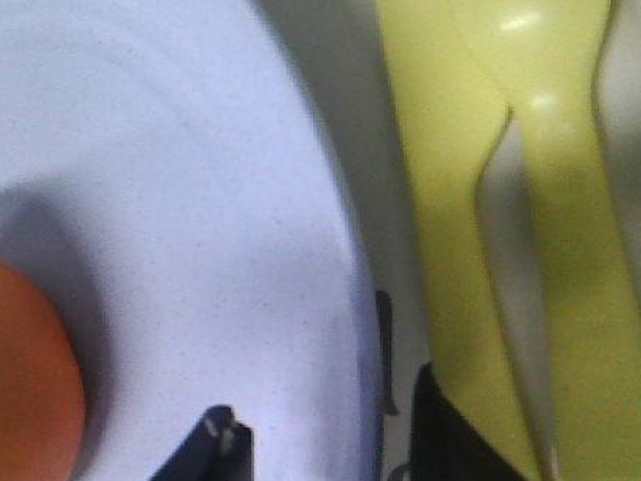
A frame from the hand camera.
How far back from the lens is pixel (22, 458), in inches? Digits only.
6

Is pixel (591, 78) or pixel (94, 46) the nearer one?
pixel (591, 78)

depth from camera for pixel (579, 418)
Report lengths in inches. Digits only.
5

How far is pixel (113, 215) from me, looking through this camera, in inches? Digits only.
7

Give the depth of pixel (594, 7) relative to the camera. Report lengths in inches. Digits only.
5

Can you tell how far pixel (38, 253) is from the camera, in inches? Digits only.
7

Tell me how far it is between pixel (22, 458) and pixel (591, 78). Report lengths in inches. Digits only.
5

